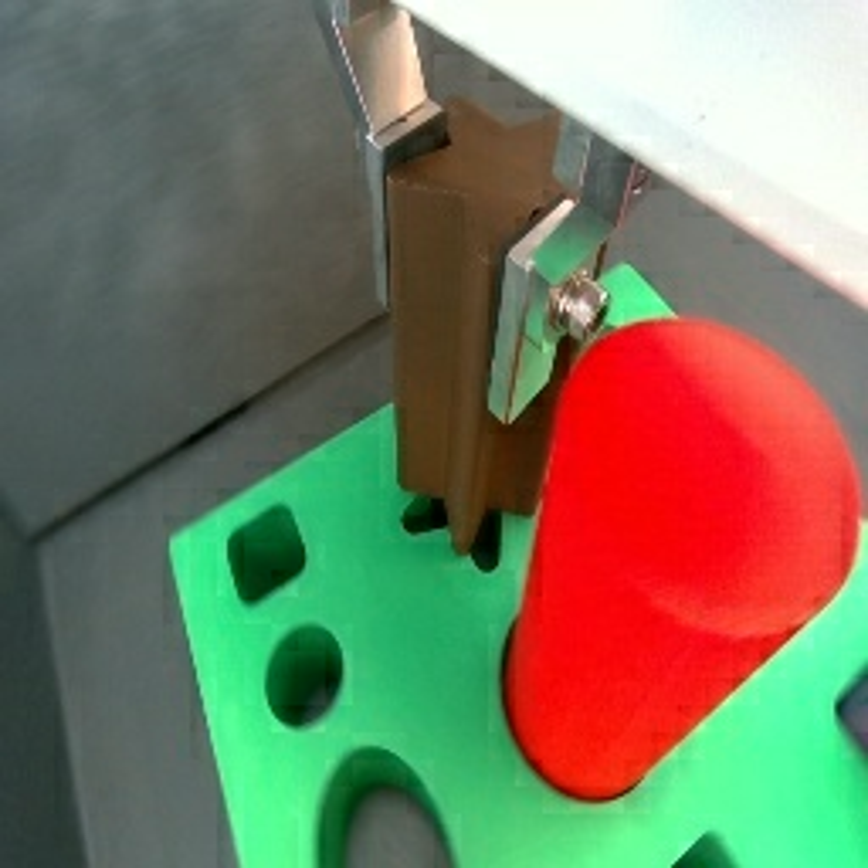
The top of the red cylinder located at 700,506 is 15.1 centimetres above the table.
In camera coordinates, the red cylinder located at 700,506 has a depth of 8.6 centimetres.
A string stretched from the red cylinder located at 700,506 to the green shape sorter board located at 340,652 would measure 13.7 centimetres.
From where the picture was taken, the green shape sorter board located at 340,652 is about 19.0 centimetres away.
